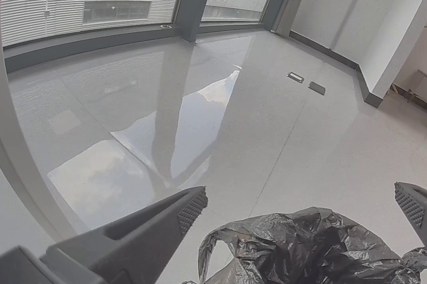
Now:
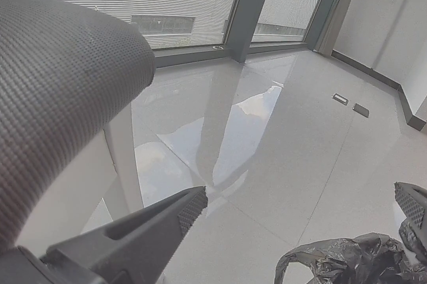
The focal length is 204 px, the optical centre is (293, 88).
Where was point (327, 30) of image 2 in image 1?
[285, 11]
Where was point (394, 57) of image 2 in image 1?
[351, 37]
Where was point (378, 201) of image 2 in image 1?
[333, 177]
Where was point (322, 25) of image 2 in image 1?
[280, 6]
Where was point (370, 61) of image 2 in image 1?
[328, 41]
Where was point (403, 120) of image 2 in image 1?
[360, 98]
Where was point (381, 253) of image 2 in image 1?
[322, 230]
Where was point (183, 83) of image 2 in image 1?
[127, 65]
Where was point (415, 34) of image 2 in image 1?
[373, 15]
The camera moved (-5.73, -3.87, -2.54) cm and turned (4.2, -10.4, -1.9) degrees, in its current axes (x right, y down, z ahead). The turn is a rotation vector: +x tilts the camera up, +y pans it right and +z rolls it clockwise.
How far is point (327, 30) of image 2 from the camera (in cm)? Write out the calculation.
In image 1: (285, 11)
Lens distortion: small
Corrected for the turn = (285, 11) rotated by (-4.2, 10.4, 1.9) degrees = (324, 27)
Disparity in x = 324 - 327 = -3 px, too small to triangulate
Estimated depth ≈ 249.8 cm
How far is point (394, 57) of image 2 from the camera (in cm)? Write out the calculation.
In image 1: (351, 37)
Lens distortion: too large to triangulate
Estimated depth ≈ 254.4 cm
